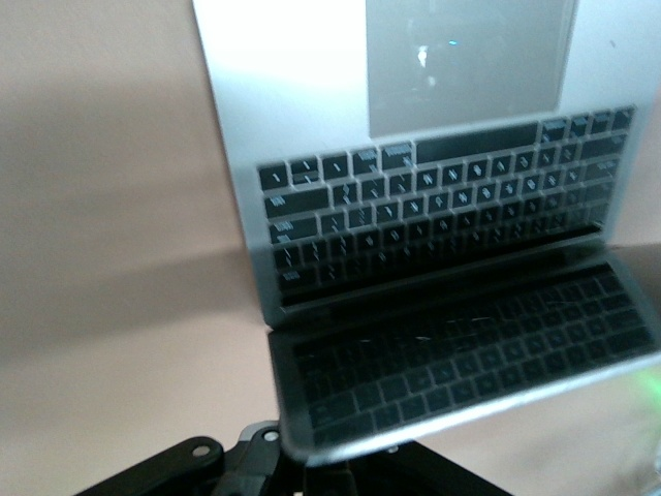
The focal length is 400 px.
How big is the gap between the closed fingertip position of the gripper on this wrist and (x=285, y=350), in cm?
11.7

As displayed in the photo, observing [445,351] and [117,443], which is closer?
[445,351]

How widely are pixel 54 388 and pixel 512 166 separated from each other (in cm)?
35.4

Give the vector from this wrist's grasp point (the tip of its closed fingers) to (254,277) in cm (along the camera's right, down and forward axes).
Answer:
(-4.3, -4.6, 10.5)

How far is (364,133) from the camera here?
24.2 centimetres

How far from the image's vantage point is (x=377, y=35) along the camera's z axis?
0.715 feet

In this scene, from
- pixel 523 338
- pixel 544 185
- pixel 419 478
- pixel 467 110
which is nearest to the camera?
pixel 419 478

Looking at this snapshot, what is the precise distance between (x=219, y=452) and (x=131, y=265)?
0.558 feet

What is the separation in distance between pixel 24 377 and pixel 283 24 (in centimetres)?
27.3

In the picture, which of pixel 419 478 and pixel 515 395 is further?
pixel 515 395

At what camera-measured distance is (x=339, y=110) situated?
0.760ft

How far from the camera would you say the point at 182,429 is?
32.1cm

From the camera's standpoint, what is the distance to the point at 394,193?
0.268m

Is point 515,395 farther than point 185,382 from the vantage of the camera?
No

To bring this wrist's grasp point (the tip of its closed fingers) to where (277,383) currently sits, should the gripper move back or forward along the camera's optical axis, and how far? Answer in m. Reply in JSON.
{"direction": "forward", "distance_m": 0.092}

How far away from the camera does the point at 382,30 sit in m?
0.217

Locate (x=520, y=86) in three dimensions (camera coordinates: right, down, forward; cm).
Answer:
(12.0, -10.7, 25.6)

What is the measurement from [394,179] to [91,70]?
0.177 metres

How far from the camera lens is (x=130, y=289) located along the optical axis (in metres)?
0.253

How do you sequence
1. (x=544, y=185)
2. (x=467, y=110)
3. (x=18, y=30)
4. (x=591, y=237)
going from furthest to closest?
(x=591, y=237) → (x=544, y=185) → (x=467, y=110) → (x=18, y=30)

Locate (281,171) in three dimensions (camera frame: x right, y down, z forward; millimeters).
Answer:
(-31, -49, 239)

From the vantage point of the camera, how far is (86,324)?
25.6 cm

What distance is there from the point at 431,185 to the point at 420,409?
0.144 metres

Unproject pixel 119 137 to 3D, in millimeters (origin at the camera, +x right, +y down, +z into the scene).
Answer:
(-114, -61, 211)

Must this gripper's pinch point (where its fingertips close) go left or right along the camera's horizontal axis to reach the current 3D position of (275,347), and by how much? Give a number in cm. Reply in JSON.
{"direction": "left", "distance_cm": 3.1}

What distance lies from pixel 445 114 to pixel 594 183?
15.3 cm

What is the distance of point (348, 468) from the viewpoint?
9.9 cm
